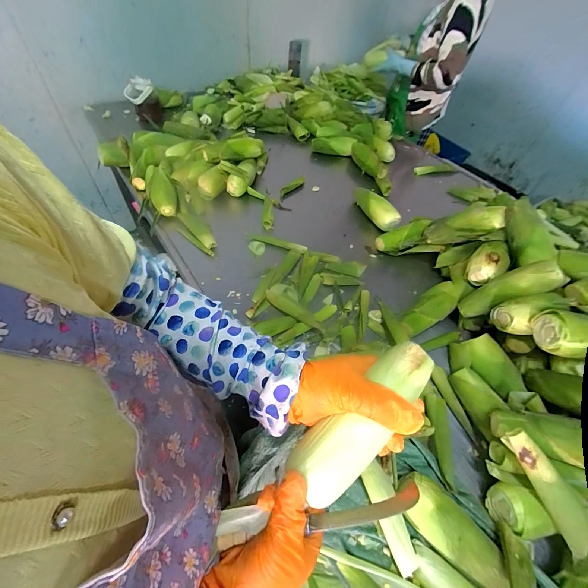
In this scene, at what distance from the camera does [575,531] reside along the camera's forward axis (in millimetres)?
400

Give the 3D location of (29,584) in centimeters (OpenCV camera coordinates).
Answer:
(-12.7, 13.9, 13.5)

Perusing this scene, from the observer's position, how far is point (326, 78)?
1628mm

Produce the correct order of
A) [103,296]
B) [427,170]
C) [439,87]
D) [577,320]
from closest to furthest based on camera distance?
[103,296] < [577,320] < [427,170] < [439,87]

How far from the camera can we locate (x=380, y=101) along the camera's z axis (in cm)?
158.6

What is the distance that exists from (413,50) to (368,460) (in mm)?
1927

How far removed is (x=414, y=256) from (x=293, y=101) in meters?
1.111

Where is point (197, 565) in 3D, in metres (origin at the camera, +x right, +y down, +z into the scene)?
(-0.081, 0.226, 0.236)

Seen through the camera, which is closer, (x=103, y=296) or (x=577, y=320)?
(x=103, y=296)

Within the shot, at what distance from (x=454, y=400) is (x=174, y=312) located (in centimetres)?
55.0

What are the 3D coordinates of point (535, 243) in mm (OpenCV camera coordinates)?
(515, -108, 603)

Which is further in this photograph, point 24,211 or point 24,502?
point 24,211

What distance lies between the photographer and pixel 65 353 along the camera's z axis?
0.164m

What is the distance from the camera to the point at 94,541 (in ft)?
0.539

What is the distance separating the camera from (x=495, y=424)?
1.608 feet

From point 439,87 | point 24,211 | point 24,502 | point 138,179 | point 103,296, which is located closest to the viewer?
point 24,502

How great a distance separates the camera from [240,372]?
12.01 inches

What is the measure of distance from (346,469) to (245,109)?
144.9cm

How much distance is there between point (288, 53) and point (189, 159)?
4.310 feet

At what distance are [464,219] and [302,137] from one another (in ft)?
2.728

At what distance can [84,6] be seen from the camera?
3.462ft

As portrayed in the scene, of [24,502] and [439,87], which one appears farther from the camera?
[439,87]

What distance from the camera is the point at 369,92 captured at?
1.562 meters
